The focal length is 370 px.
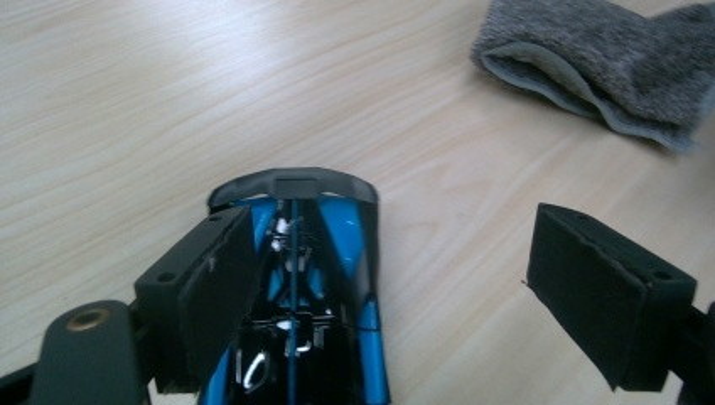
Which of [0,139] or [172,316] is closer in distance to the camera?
[172,316]

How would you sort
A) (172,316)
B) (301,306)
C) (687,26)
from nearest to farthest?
(172,316)
(301,306)
(687,26)

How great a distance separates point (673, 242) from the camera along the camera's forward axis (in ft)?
0.627

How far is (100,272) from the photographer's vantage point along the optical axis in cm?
15.9

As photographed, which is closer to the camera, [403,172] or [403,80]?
[403,172]

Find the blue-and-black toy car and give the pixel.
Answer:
[295, 296]

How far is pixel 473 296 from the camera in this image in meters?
0.168

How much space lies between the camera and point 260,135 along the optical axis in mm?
203

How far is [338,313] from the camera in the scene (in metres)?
0.133

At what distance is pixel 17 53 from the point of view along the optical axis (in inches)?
8.59

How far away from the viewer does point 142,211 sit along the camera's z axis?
17.5 centimetres

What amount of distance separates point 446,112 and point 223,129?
0.428 ft

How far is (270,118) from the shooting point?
0.686 ft

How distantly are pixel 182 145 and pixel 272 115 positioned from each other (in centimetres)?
5.1

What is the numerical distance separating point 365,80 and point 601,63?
13.4 cm

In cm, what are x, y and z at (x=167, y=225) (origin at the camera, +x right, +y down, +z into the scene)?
(-9.0, 1.1, 17.3)

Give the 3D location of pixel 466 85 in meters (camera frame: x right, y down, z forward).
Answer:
(0.070, -0.076, 0.235)
